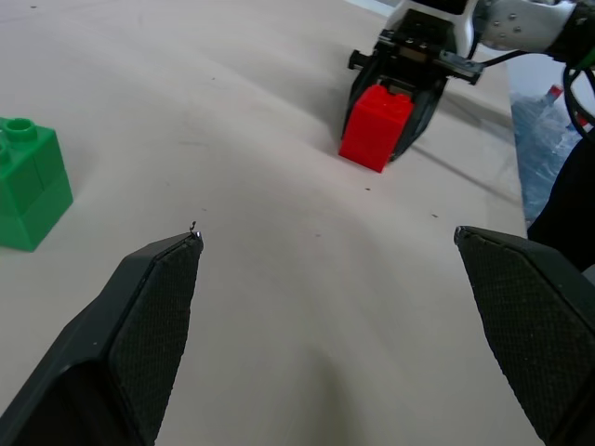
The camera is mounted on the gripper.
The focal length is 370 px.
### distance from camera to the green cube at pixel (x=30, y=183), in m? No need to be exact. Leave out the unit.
0.14

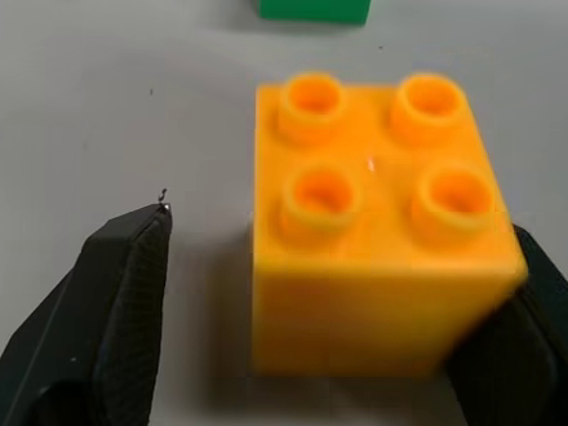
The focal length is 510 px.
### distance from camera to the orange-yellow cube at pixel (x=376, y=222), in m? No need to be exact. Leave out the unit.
0.07

